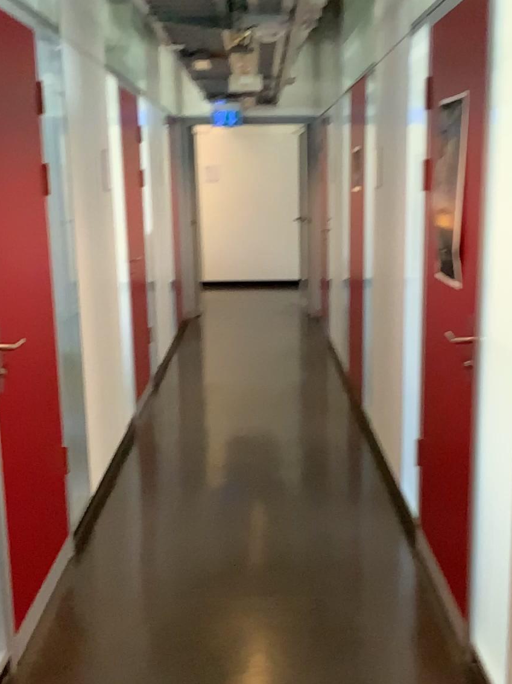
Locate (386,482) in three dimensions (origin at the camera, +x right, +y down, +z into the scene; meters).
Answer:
(0.67, 0.72, 4.87)

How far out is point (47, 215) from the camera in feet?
12.9

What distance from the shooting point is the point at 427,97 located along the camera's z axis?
339 cm

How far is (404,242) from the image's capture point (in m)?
4.30

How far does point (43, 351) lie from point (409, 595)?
172cm

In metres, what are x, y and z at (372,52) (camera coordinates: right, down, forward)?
(0.59, -1.45, 4.90)

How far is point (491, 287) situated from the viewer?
8.54 ft

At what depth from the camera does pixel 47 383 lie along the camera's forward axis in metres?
3.86

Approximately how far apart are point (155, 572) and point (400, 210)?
1947 mm

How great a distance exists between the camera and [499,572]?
2481mm

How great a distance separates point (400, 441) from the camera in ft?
14.4

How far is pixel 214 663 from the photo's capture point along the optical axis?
313cm

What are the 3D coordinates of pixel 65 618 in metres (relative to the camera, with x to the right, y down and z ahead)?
(-0.70, 1.02, 3.50)

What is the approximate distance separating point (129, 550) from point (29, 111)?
185 cm

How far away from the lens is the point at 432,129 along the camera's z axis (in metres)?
3.36
